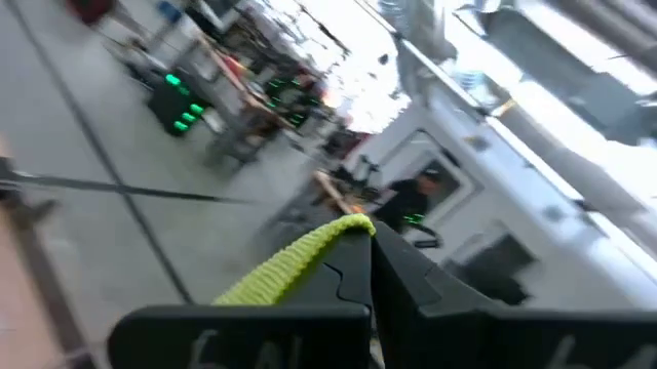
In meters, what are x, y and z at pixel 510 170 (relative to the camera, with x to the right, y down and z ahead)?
(2.151, -0.136, 3.869)

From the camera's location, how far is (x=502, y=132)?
376.8 cm

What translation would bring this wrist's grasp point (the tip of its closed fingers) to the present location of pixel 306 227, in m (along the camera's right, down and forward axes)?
(-0.211, 0.419, 3.144)

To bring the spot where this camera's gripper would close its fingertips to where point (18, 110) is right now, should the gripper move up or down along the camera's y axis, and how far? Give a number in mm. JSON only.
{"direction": "up", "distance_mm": 434}

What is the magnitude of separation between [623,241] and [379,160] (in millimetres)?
2722

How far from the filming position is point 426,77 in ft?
13.495

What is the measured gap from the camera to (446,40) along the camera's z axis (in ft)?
12.401

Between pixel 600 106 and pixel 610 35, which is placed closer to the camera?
pixel 610 35

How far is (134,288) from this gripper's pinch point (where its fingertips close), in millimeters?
1904

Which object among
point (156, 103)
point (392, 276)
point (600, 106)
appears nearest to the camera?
point (392, 276)

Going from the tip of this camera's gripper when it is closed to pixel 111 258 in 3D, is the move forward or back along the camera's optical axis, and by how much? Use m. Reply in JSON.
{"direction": "forward", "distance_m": 1.565}

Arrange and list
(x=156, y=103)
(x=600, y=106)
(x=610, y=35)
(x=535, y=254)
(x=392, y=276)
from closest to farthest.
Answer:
1. (x=392, y=276)
2. (x=610, y=35)
3. (x=600, y=106)
4. (x=156, y=103)
5. (x=535, y=254)

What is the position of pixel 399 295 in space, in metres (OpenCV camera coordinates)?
(0.015, 0.023, 0.068)

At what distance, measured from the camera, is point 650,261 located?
3392 millimetres

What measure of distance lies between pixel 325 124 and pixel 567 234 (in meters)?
3.079

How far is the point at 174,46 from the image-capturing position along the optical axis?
165.09 inches

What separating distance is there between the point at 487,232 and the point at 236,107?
3.170m

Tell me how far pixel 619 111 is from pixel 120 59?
15.628 ft

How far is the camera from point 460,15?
3.390m

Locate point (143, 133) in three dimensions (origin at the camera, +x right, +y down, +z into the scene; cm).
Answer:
(-157.3, -41.6, 283.0)

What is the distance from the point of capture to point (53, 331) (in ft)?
1.471

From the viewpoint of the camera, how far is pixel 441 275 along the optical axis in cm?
6.9

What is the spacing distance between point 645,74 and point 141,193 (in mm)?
3636

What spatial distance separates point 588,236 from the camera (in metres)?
3.700

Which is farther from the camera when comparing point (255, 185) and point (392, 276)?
point (255, 185)

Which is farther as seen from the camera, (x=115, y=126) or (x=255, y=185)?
(x=255, y=185)

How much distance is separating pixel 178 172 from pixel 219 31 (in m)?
1.708
